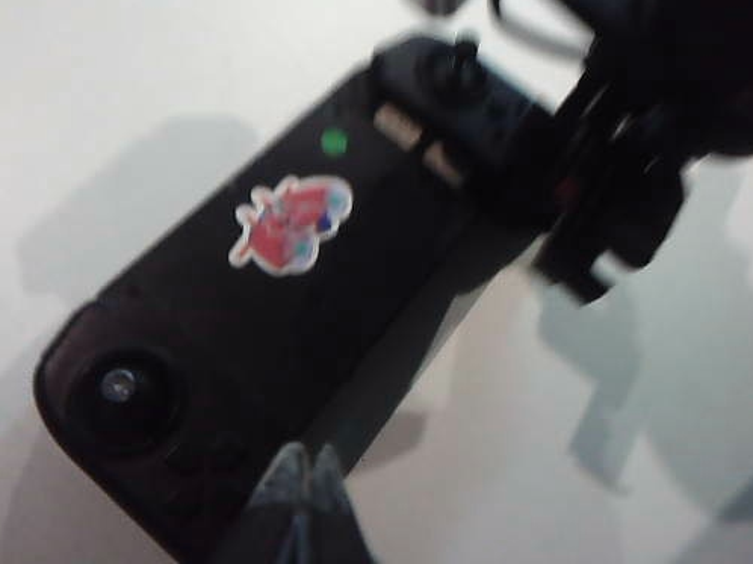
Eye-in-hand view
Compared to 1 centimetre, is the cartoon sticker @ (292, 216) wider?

Yes

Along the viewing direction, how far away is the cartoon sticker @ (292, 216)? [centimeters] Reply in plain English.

The camera depth at the cartoon sticker @ (292, 216) is 24.7 centimetres.

